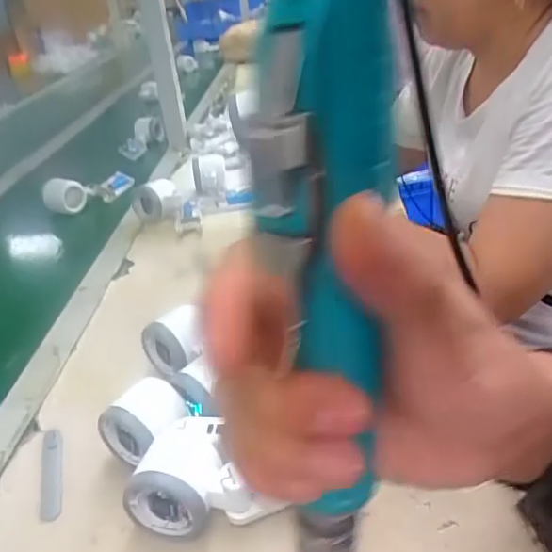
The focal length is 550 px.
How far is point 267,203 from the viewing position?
141 millimetres

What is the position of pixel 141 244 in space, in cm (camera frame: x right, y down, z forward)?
(-19.2, -4.5, 79.3)

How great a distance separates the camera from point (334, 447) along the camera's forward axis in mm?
159

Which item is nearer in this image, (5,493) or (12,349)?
(5,493)

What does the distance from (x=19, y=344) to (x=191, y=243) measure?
84.5 centimetres

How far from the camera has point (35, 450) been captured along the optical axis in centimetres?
46.9

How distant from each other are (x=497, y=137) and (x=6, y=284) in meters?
1.149

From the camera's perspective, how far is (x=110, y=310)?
0.632 meters

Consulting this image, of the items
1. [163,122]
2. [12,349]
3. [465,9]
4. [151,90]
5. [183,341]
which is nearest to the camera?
[183,341]

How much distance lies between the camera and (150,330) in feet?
1.731

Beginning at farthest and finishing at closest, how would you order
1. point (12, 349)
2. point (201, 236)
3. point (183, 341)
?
point (12, 349)
point (201, 236)
point (183, 341)

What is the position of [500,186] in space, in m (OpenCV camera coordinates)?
(0.222, -0.088, 0.548)

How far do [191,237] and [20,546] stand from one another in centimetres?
46.9

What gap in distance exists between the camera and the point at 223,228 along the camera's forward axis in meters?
0.821

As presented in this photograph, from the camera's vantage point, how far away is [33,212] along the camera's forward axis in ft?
5.258

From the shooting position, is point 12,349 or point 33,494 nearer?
point 33,494

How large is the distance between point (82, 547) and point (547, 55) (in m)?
0.590

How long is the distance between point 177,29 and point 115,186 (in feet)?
6.215

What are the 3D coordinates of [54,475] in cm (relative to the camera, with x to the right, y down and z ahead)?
(-17.9, 16.1, 44.8)

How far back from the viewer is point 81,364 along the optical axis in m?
0.567

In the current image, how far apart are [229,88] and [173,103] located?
2.068ft

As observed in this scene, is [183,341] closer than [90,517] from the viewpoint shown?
No

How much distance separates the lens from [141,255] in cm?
75.9
